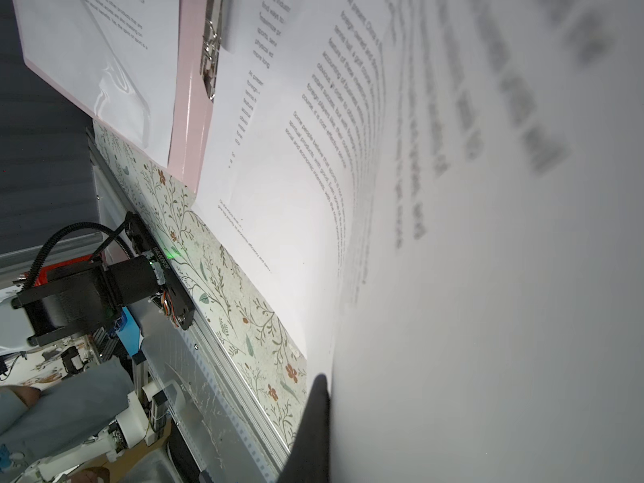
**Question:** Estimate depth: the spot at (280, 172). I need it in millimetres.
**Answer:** 198 mm

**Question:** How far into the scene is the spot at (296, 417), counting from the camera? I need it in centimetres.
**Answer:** 30.2 cm

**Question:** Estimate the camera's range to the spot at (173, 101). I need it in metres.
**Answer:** 0.257 m

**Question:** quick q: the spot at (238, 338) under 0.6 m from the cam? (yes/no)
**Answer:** Yes

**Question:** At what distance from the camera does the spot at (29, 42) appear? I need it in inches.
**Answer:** 11.8 in

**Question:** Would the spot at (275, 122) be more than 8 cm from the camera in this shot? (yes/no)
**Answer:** Yes

